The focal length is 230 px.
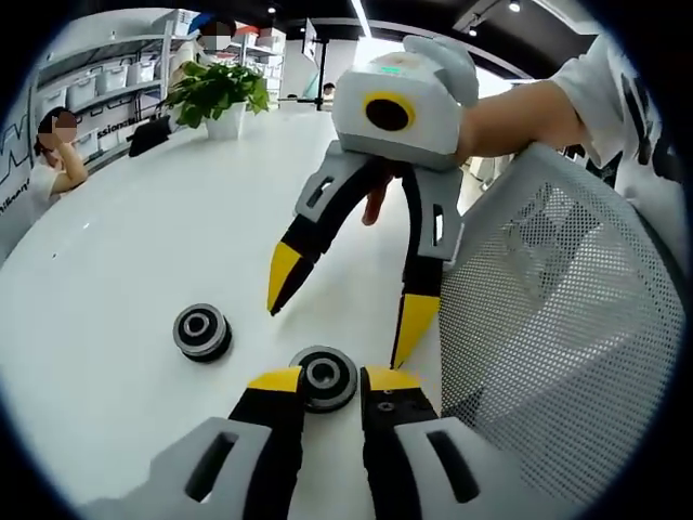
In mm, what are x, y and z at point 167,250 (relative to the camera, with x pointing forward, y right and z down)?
(205, -198, -14)

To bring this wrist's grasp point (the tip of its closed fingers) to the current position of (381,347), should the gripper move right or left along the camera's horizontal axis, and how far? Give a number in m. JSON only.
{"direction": "right", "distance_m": 0.026}

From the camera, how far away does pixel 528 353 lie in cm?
12.8

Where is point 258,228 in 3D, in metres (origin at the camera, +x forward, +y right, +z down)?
(0.252, -0.097, -0.041)

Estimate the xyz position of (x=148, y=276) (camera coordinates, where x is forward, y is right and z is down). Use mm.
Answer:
(174, -198, 14)

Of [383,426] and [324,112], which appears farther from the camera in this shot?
[324,112]

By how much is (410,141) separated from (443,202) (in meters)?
0.04

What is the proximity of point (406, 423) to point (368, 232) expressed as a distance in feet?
0.75

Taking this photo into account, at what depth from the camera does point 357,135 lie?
123mm

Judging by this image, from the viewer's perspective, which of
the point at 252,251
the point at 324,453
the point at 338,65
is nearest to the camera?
the point at 324,453

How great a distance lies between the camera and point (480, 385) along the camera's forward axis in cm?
13.9

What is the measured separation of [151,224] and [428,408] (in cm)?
36.0

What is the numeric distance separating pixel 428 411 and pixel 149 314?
0.21 metres

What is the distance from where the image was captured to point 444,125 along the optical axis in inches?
3.73

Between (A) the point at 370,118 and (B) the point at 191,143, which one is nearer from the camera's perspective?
(A) the point at 370,118

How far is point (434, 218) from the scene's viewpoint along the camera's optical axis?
0.422ft

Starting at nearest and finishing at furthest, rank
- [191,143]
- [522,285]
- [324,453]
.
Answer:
[324,453] < [522,285] < [191,143]

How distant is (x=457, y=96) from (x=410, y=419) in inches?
6.12

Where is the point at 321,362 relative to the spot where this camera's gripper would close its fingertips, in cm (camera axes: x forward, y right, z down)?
(1.1, -1.6, 0.0)

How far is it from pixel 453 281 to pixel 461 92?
0.602 feet

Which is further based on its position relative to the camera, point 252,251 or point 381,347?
point 252,251

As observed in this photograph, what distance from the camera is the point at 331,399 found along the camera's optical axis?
0.11m

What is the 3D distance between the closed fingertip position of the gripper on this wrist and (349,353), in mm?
39

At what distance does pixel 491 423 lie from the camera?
4.60 inches

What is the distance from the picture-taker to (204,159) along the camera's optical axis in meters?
0.44

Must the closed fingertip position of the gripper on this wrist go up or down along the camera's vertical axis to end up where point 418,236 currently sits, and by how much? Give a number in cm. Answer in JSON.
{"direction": "up", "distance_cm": 7.4}

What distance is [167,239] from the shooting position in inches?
8.58
